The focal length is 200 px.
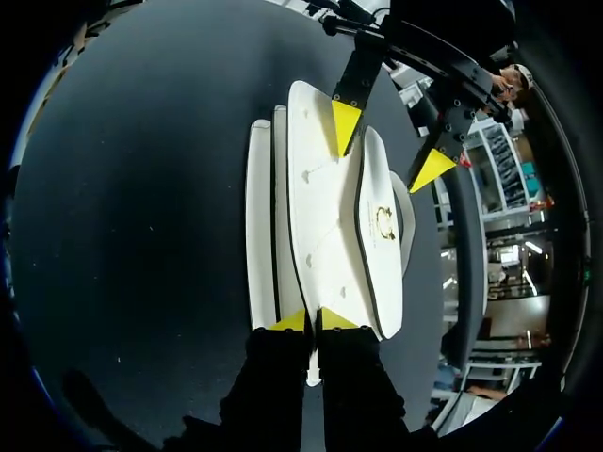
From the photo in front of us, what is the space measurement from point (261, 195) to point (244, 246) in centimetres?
3.9

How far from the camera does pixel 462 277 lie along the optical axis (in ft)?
2.40

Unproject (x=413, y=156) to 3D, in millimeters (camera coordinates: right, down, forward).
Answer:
(216, -165, 366)

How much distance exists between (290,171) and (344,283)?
0.236 feet

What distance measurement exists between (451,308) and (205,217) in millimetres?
1742

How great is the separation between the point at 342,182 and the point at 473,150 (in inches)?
129.46

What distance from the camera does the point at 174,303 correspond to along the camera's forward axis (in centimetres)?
10.2

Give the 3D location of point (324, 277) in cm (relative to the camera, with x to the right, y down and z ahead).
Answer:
(0.7, 2.4, 10.9)

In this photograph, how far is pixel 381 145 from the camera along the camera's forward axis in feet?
0.57

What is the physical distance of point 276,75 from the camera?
0.589ft

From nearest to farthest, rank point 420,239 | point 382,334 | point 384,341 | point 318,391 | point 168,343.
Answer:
point 168,343 → point 382,334 → point 318,391 → point 384,341 → point 420,239

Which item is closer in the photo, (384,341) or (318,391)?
(318,391)

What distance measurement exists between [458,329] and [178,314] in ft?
3.61

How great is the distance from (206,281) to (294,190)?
8.4cm

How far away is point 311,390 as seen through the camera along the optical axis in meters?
0.15

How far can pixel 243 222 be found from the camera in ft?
0.46

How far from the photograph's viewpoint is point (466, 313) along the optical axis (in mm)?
676

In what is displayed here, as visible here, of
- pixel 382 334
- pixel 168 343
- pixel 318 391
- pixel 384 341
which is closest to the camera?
pixel 168 343

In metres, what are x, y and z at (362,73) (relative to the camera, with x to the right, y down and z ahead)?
(0.033, -0.106, 0.098)

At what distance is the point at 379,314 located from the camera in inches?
5.02

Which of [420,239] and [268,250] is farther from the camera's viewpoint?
[420,239]

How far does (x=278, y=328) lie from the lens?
0.280 feet

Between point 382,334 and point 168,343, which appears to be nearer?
point 168,343
